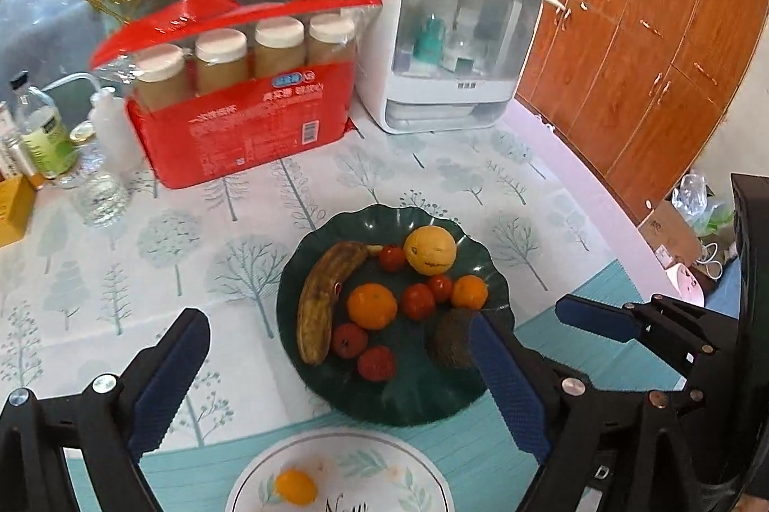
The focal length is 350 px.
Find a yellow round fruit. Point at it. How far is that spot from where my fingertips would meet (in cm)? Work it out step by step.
Where the fingertips would meet: pixel (334, 308), depth ≈ 13.1 cm
Yellow round fruit: pixel (430, 250), depth ≈ 33.5 cm
Forward = object depth - fingertip depth = 33.5 - 13.1 = 20.4 cm
Right of the fingertips ≈ 9.5 cm
Down from the fingertips ≈ -0.3 cm
Distance = √(forward² + right² + down²) = √(20.4² + 9.5² + (-0.3)²) = 22.5 cm
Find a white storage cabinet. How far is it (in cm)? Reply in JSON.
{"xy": [444, 63], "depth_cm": 44.4}
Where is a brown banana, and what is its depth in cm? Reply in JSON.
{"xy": [320, 293], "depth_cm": 31.0}
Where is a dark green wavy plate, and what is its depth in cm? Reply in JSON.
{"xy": [497, 288], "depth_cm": 33.8}
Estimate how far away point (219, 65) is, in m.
0.320
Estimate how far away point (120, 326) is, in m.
0.310
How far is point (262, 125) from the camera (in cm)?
40.6
